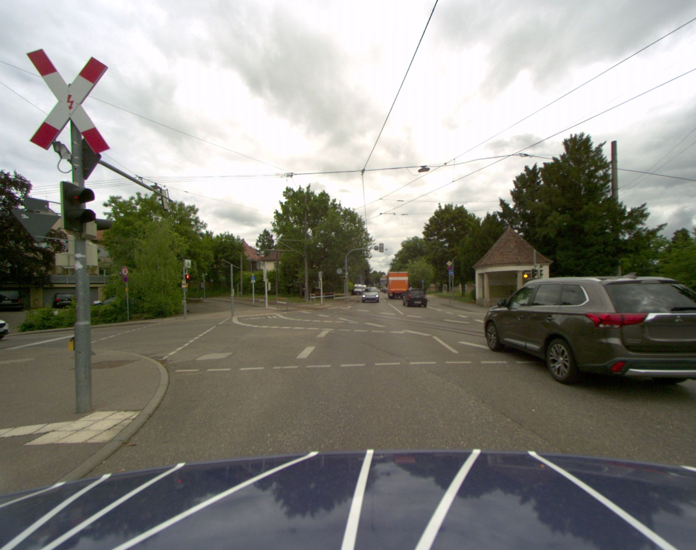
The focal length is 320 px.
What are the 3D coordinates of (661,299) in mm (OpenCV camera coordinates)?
(3487, 267, 3234)

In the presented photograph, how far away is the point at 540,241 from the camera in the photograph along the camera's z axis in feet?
81.9

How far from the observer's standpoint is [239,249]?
68.6 metres

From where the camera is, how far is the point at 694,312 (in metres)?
3.10

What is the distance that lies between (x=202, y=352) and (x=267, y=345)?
6.12 feet

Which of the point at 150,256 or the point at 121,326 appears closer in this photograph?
the point at 121,326

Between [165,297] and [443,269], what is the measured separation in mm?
30183

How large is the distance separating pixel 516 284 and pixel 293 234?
25063 millimetres

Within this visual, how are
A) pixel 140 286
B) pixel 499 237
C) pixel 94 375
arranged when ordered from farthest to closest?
pixel 499 237
pixel 140 286
pixel 94 375

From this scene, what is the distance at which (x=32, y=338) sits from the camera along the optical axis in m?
16.6

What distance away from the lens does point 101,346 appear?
490 inches

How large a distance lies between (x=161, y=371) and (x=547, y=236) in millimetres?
27039

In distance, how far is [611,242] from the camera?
19.3 m

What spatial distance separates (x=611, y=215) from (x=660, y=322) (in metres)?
22.3

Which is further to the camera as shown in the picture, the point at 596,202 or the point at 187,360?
the point at 596,202

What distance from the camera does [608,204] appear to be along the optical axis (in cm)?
1959

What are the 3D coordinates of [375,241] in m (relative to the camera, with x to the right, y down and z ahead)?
(3.79, -4.23, 40.89)

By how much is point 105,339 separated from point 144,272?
356 inches

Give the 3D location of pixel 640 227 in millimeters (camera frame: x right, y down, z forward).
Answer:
(19206, -3141, 19454)

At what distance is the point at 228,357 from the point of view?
8671mm

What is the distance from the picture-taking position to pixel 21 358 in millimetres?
9950

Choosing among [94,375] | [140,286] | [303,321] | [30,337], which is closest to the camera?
[94,375]

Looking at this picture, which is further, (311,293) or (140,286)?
(311,293)
